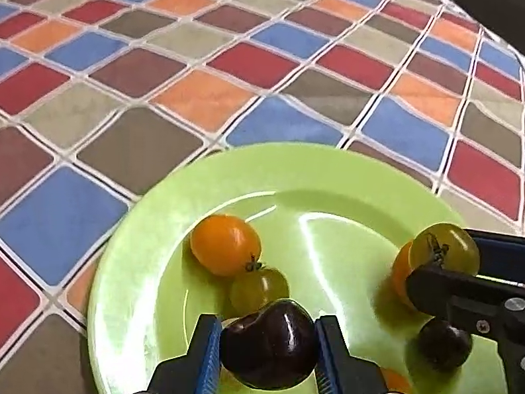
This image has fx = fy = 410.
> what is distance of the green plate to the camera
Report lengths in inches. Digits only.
7.5
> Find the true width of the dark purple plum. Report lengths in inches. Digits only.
1.1
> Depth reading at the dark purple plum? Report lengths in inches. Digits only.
4.1
